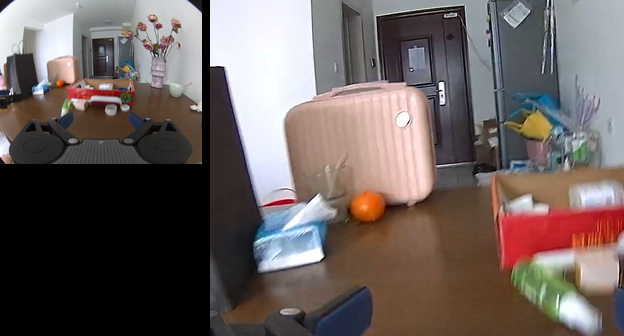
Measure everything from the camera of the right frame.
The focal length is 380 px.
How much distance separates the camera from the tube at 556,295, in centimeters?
around 31.8 cm
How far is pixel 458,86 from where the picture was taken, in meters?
around 4.829 m
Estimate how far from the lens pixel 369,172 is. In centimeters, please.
around 74.6 cm
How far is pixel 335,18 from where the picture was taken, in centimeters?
around 334.1 cm
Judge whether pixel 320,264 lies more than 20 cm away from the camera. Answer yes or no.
yes
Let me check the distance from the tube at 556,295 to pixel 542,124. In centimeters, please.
around 253.5 cm
